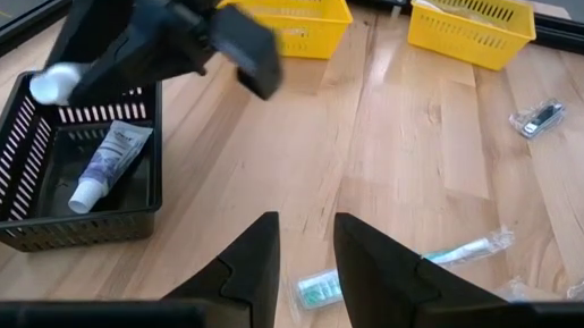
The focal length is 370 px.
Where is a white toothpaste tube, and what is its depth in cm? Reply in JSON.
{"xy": [121, 145], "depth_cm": 30.3}
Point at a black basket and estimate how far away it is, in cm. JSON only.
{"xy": [47, 140], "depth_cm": 30.9}
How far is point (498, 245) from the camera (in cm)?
29.5
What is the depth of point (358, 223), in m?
0.10
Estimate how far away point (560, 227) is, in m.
0.32
